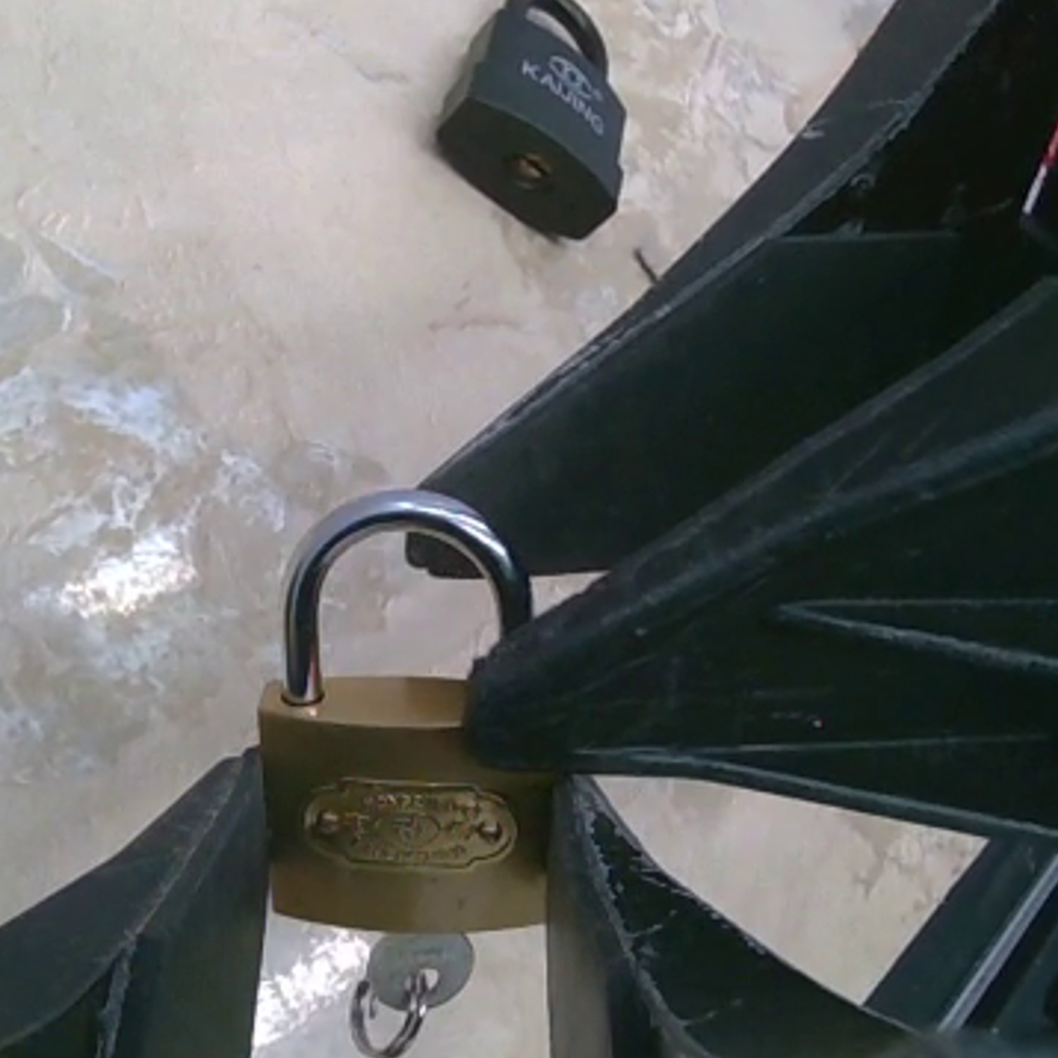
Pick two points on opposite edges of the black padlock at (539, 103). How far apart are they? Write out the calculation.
Actual size ≈ 5.4 cm
Opposite edges: (467, 56), (619, 157)
Apparent size = sqrt((619 - 467)^2 + (157 - 56)^2) = 182 px
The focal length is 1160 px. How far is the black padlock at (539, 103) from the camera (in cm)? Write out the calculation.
Distance = focal length * actual size / apparent size = 1160 * 5.4 / 182 = 34.4 cm
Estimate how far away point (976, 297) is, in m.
0.146
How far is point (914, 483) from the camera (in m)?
0.109
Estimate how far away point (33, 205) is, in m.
0.260
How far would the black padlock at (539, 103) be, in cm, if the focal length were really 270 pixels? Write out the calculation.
Distance = focal length * actual size / apparent size = 270 * 5.4 / 182 = 8.0 cm
